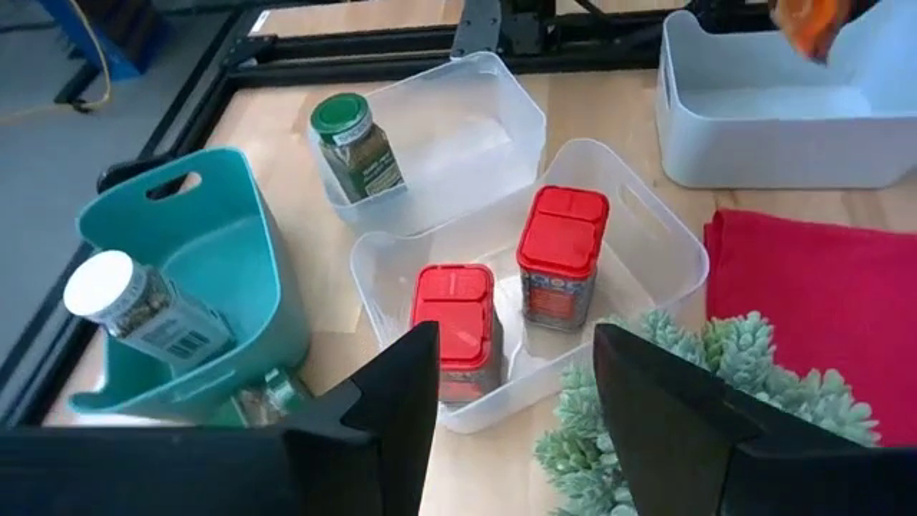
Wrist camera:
From the camera's viewpoint, on which side of the green jar near (x=353, y=144) is the white-capped jar near (x=132, y=304) not located: right or left?
Answer:
right
If the aim is to nudge the white-capped jar near (x=132, y=304) so it ends up nearer the green jar near (x=353, y=144), should the gripper contact the white-capped jar near (x=132, y=304) on its right or left side from the camera's perspective?
Answer:
left
Moving the teal basket near (x=235, y=245) which way, left or right, would make it more off-centre in the picture?
Answer:
left
